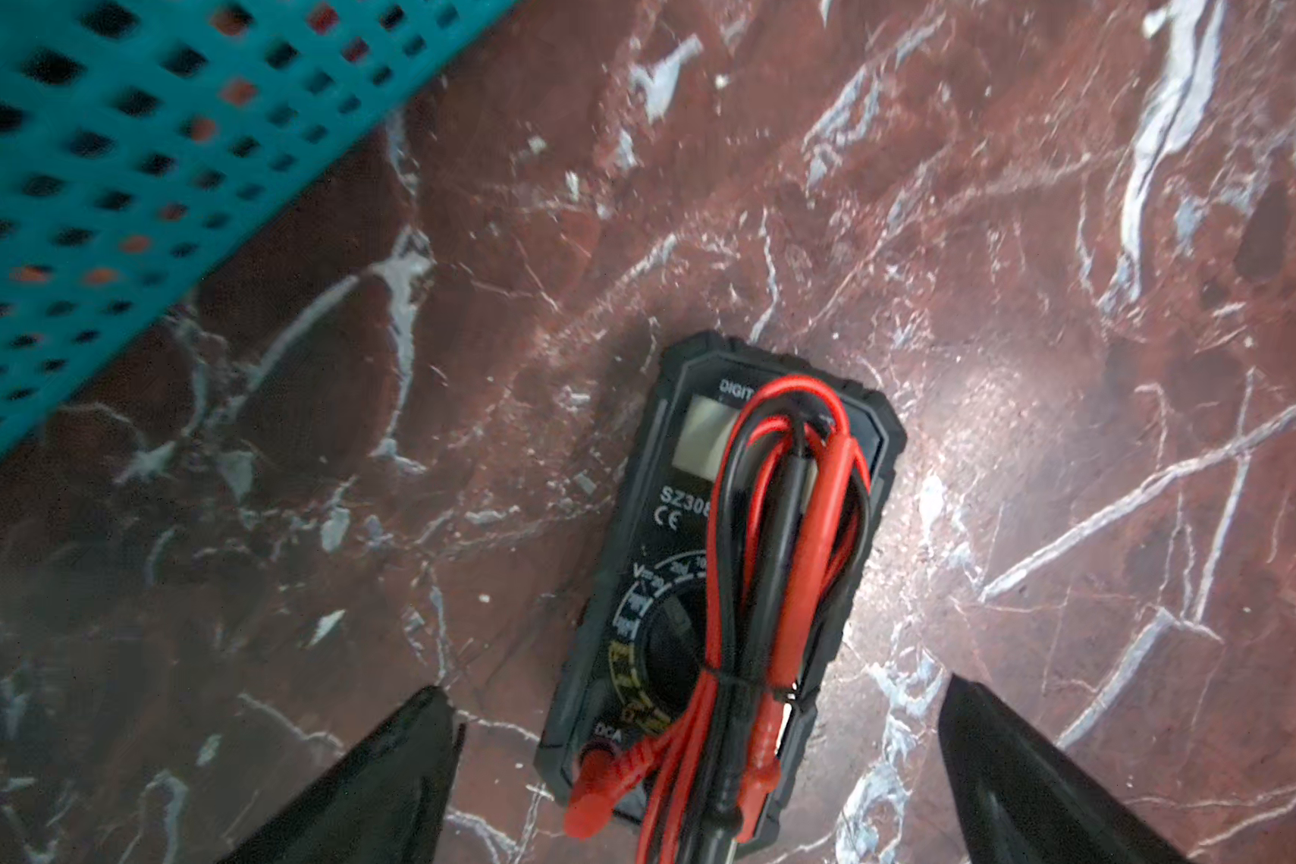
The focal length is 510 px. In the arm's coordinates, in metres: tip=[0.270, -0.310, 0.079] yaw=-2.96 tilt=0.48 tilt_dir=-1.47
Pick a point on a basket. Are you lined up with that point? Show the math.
Basket: at (177, 88)
Where the gripper would land: (696, 662)
Offset right in the image ~ -0.094 m
Offset up in the image ~ 0.106 m
Image right, in the arm's axes = (cos(yaw), sin(yaw)) = (cos(-2.96), sin(-2.96)) = (-0.984, -0.181)
Image up, in the arm's axes = (-sin(yaw), cos(yaw)) = (0.181, -0.984)
Move = offset right * image right + offset up * image up = -0.094 * (-0.984, -0.181) + 0.106 * (0.181, -0.984) = (0.112, -0.087) m
Target = tip + move = (0.270, -0.310) + (0.112, -0.087) = (0.382, -0.397) m
Length of the move = sqrt(0.112**2 + (-0.087)**2) = 0.142 m
Lined up (within 0.02 m)? 0.142 >= 0.02, so no
